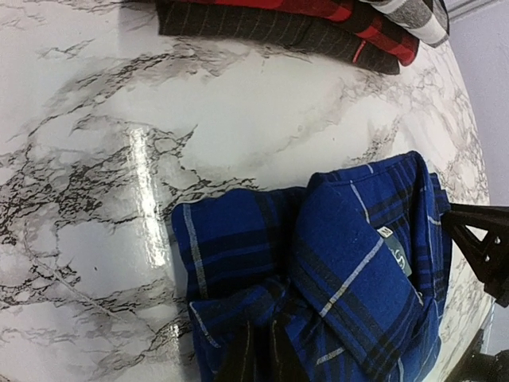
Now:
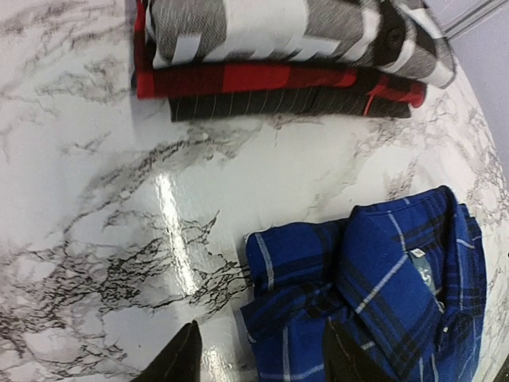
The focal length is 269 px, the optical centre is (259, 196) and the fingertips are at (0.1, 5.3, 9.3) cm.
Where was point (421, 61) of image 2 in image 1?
[416, 8]
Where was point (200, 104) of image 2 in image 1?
[190, 17]
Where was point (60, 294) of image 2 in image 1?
[14, 203]
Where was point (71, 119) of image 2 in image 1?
[54, 25]
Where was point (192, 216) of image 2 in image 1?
[168, 127]
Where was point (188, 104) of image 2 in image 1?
[178, 17]
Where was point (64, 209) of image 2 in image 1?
[33, 111]
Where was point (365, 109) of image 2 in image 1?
[355, 55]
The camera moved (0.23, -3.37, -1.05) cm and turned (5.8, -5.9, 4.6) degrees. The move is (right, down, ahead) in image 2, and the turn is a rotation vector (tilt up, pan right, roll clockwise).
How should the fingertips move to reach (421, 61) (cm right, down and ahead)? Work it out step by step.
Match in image 1: (416, 8)
Lens distortion: too large to triangulate
Depth ~ 14.5 cm
Right of the camera ~ 11.1 cm
Down from the camera ~ -9.2 cm
Offset = (right, down, depth) - fingertips = (11.1, -9.2, 14.5) - (0.1, 5.3, 9.3) = (11.0, -14.5, 5.2) cm
Would the fingertips close on that exact spot? no
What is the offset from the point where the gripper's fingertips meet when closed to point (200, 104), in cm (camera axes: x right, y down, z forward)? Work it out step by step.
Match in image 1: (190, 17)
Lens distortion: too large to triangulate
Depth ~ 16.0 cm
Right of the camera ~ -3.7 cm
Down from the camera ~ -5.8 cm
Offset = (right, down, depth) - fingertips = (-3.7, -5.8, 16.0) - (0.1, 5.3, 9.3) = (-3.8, -11.1, 6.7) cm
Would the fingertips close on that exact spot? no
